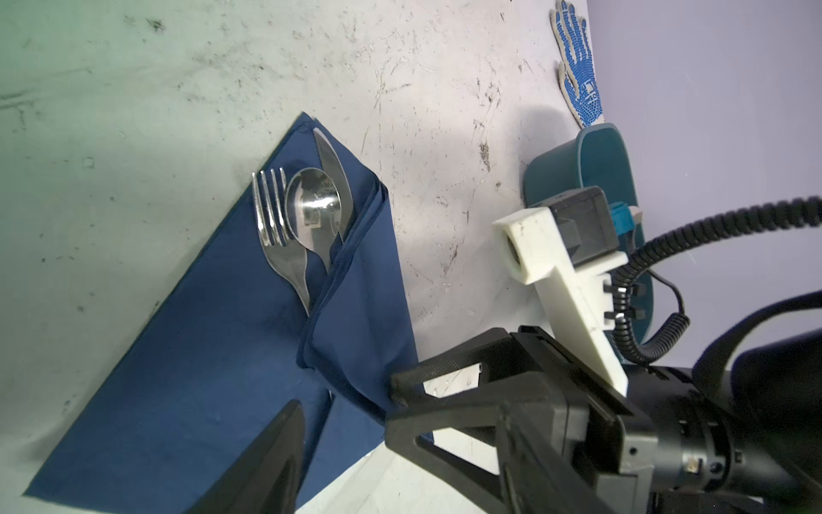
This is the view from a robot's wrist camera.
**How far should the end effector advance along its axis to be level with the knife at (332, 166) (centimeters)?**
13.5 cm

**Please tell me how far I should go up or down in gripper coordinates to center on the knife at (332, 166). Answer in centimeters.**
4.9 cm up

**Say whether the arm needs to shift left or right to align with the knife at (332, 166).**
left

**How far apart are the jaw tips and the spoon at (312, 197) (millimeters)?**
130 mm

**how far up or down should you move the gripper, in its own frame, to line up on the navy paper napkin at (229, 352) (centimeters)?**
2.2 cm down

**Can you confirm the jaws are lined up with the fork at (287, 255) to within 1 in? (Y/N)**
N

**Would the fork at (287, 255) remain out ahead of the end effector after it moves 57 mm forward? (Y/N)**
Y

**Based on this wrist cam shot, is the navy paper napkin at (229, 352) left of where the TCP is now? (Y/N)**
Y

